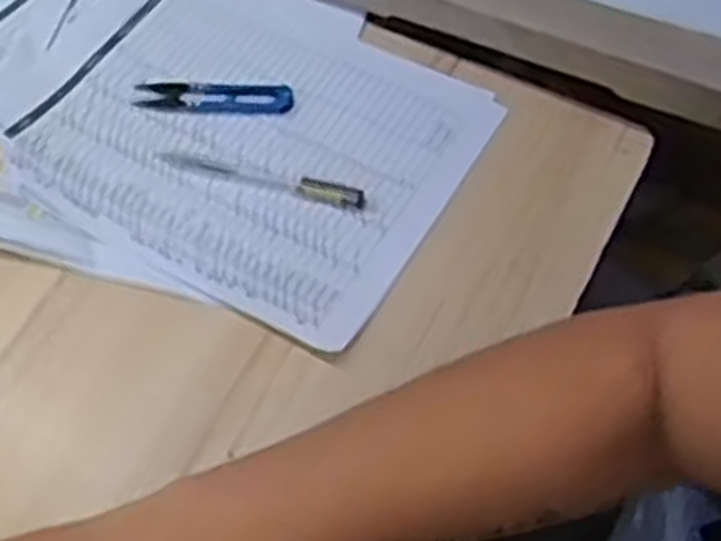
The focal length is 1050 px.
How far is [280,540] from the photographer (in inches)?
15.65

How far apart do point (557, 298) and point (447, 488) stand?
0.243m

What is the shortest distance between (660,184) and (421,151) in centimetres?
35.2

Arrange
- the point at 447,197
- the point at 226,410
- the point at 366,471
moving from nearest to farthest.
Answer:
the point at 366,471
the point at 226,410
the point at 447,197

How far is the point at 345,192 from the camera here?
63.7cm

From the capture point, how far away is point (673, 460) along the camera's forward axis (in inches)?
16.41

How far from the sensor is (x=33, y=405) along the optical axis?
0.563 m

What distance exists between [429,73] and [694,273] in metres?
0.393

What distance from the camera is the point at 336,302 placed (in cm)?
59.6

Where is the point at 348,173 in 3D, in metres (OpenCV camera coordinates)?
(-0.007, -0.060, 0.645)

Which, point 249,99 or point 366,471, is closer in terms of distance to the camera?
point 366,471

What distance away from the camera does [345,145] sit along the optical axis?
65.6 cm

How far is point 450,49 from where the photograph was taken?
27.36 inches

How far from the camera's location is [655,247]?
953 mm

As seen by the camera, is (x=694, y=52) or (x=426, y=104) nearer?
(x=694, y=52)

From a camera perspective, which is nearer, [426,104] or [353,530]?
[353,530]

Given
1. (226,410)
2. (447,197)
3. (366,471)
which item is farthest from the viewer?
(447,197)

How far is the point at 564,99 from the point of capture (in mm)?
685

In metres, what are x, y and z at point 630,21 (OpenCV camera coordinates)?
(0.165, -0.151, 0.639)

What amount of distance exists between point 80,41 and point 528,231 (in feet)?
1.062

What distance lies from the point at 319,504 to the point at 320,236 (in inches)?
9.67

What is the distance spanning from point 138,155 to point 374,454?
1.049 ft

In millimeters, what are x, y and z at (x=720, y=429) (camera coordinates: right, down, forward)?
(138, 61, 399)
